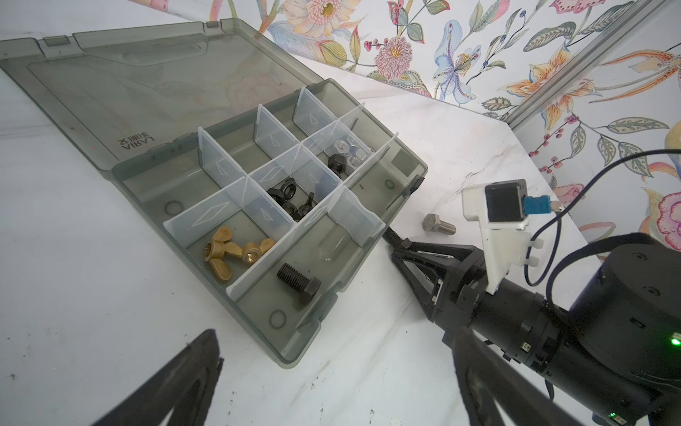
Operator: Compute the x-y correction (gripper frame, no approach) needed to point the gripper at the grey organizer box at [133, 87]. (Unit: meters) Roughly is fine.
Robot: left by 0.23 meters, then up by 0.08 meters
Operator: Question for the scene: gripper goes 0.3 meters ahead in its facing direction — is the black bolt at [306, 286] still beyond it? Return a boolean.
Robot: false
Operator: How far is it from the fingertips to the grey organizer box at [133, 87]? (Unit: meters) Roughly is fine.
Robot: 0.35 meters
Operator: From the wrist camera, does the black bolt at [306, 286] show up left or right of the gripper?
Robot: left
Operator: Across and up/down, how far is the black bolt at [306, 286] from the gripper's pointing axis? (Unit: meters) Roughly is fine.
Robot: left by 0.03 meters, then down by 0.07 meters
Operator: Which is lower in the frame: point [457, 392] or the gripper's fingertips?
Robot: point [457, 392]
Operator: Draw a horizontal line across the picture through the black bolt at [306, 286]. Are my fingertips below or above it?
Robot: below
